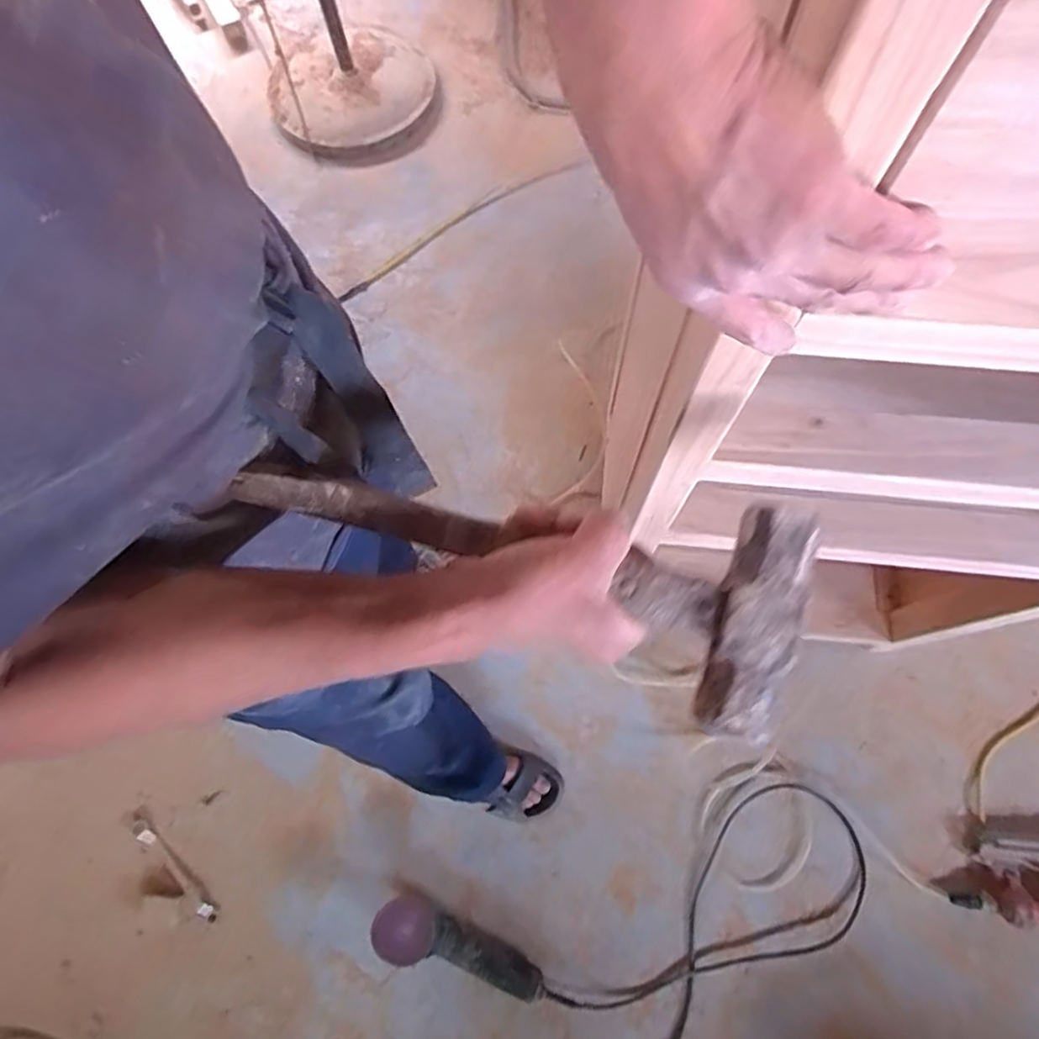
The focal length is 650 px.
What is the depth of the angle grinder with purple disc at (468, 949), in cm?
104.0
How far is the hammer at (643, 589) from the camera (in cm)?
35.8
